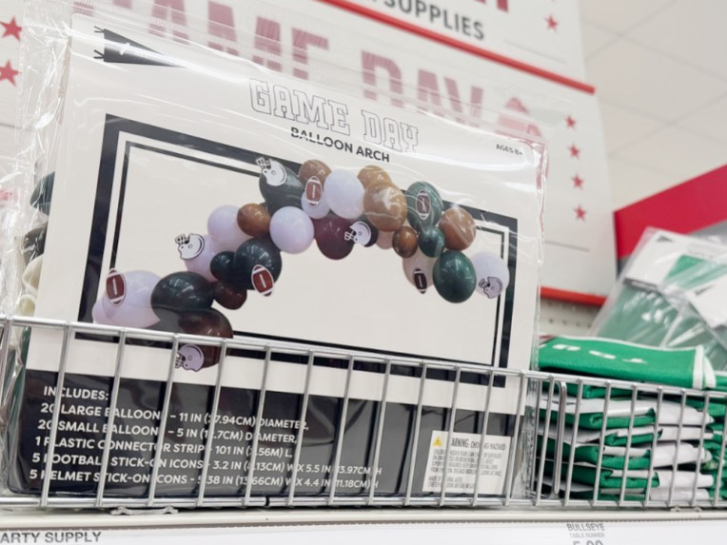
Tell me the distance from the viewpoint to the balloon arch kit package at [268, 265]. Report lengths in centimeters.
54.4 cm
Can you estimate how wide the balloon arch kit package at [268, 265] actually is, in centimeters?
26.1 cm
